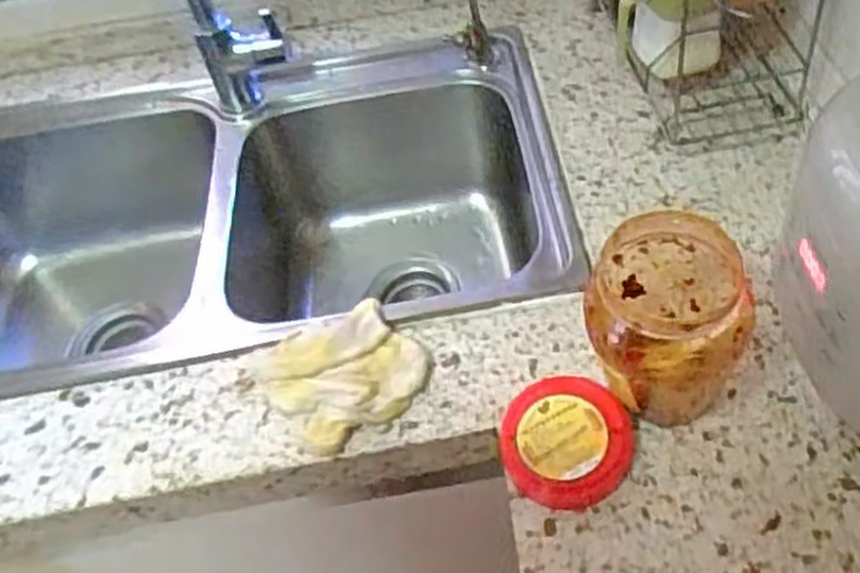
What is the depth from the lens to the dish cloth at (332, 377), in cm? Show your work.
Edges: (282, 414), (412, 337)
Real size parallel to the image plane: about 12.1 cm
Size in pixels = sqrt((412 - 282)^2 + (414 - 337)^2) = 151 px
Focal length: about 810 px
Depth = focal length * real size / size in pixels = 810 * 12.1 / 151 = 64.9 cm
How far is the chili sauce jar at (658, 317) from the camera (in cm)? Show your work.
Edges: (668, 209), (668, 426)
Real size parallel to the image plane: about 15.6 cm
Size in pixels = 426 - 209 = 217 px
Depth = focal length * real size / size in pixels = 810 * 15.6 / 217 = 58.2 cm
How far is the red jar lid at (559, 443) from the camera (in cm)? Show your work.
Edges: (498, 443), (635, 443)
Real size parallel to the image plane: about 10.0 cm
Size in pixels = 635 - 498 = 137 px
Depth = focal length * real size / size in pixels = 810 * 10.0 / 137 = 59.1 cm
